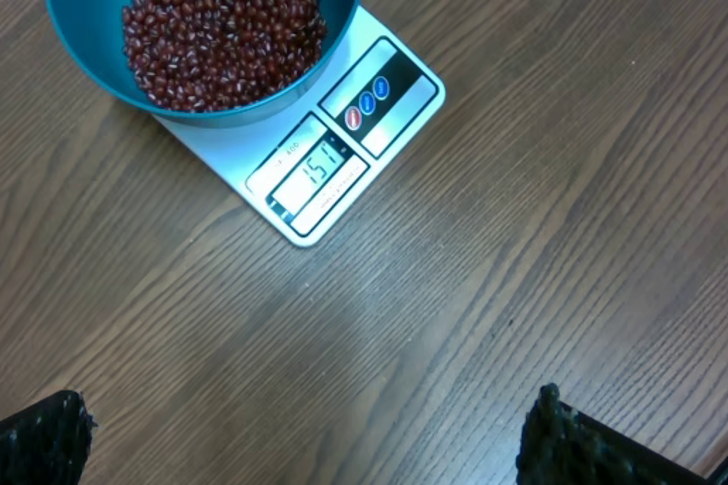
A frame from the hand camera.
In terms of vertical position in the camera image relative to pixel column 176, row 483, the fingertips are further up.
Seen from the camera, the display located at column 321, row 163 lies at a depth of 31.2 cm.
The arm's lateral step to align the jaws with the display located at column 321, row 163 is 0.5 cm to the right.
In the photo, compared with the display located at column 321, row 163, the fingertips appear lower.
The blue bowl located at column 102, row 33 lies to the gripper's left.
